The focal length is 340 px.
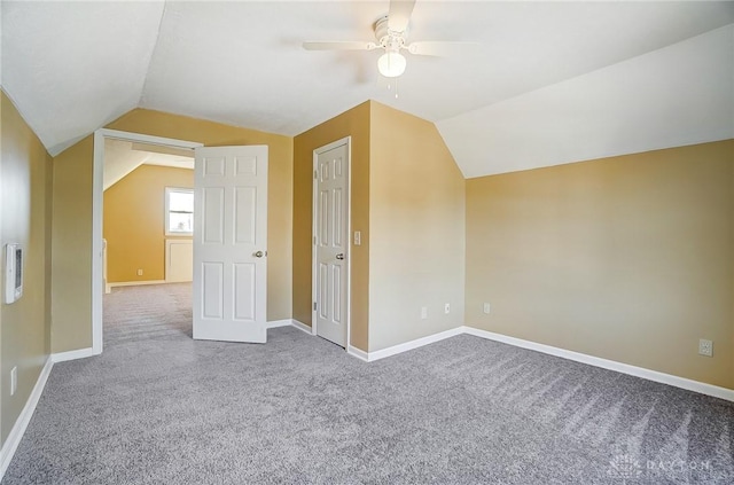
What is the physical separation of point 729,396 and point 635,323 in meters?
0.68

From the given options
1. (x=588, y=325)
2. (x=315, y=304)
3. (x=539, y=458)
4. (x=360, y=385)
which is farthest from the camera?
(x=315, y=304)

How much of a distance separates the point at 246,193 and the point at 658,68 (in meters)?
3.60

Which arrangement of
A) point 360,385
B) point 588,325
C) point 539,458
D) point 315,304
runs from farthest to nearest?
1. point 315,304
2. point 588,325
3. point 360,385
4. point 539,458

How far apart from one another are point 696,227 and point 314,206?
3.39 meters

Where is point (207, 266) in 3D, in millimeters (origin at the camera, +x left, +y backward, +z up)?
(1736, -3688, -261)

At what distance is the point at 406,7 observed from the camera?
5.31 ft

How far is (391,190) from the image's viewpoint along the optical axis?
328cm

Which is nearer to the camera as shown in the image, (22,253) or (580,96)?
(22,253)

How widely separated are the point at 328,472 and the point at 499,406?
1.25 metres

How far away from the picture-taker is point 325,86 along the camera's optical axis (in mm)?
2848

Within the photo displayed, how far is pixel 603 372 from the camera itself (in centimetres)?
290

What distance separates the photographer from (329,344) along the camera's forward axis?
3.53 metres

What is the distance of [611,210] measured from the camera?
2998mm

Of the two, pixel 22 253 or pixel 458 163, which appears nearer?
pixel 22 253

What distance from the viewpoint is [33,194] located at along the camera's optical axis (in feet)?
7.42

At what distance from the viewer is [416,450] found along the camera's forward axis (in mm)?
1807

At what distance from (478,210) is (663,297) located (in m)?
1.86

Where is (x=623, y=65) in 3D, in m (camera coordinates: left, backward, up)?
(-1.80, -2.39, 1.24)

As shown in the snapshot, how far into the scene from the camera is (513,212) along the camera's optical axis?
372cm

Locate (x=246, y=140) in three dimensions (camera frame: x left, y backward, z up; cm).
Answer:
(143, -402, 121)

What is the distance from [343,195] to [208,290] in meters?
1.80

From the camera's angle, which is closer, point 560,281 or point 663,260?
point 663,260
